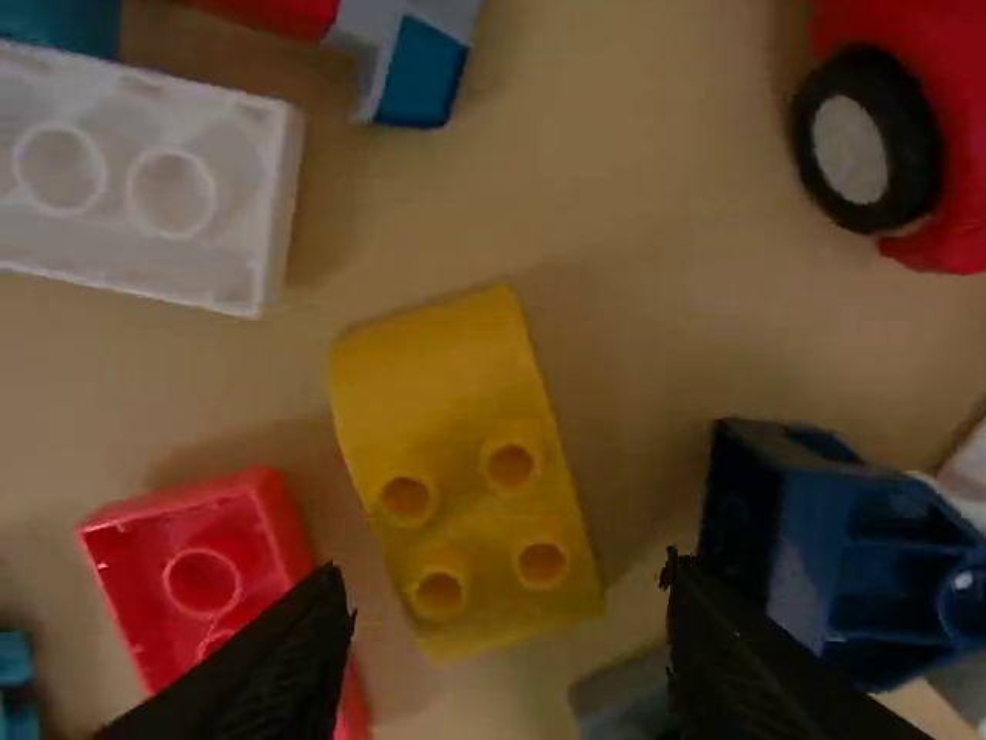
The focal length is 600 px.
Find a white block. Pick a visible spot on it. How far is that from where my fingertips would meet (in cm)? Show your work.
Where the fingertips would meet: at (509, 594), depth ~ 9.5 cm
White block: at (140, 176), depth ~ 8.9 cm
Ahead = object depth - fingertip depth = 8.9 - 9.5 = -0.6 cm
Right of the fingertips ~ -5.5 cm
Down from the fingertips ~ -6.4 cm
Total distance = sqrt(ahead**2 + right**2 + down**2) = sqrt((-0.6)**2 + (-5.5)**2 + (-6.4)**2) = 8.5 cm
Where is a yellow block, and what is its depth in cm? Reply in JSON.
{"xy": [464, 464], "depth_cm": 9.4}
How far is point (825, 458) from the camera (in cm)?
9.4
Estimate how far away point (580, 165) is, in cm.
10.3
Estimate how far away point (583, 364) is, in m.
0.110
